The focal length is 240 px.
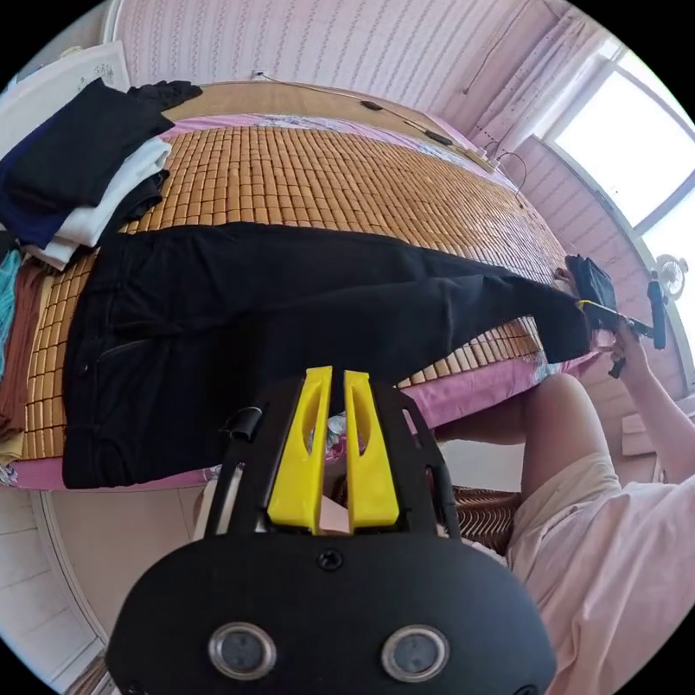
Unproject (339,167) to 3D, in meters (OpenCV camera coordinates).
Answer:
(-0.016, -0.457, 0.525)

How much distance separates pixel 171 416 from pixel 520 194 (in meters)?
1.716

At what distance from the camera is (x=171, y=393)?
0.705 ft

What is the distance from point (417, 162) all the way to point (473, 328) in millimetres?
670

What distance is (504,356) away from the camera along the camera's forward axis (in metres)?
0.410

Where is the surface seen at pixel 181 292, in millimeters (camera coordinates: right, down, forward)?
(-206, -72, 258)

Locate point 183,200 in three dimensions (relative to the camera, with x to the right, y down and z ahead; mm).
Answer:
(-300, -282, 348)

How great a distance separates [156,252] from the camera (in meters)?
0.268

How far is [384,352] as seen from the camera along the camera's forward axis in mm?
317

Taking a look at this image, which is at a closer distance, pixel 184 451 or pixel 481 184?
pixel 184 451

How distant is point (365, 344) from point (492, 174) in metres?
1.367

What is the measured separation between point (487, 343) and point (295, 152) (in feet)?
2.084

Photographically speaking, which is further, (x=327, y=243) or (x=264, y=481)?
(x=327, y=243)

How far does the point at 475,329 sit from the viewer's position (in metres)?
0.402

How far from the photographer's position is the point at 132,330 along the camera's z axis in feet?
0.712

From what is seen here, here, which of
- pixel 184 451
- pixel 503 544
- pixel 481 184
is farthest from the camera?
pixel 481 184

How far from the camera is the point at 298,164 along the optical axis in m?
0.484

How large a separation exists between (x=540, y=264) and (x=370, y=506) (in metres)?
0.975

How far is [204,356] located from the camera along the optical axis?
23.9 cm

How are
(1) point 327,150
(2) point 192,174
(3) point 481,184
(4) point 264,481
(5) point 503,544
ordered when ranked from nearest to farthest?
(4) point 264,481, (5) point 503,544, (2) point 192,174, (1) point 327,150, (3) point 481,184

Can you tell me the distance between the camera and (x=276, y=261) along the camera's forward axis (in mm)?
328

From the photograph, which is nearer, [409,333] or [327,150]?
[409,333]

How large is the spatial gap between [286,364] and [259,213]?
291 mm
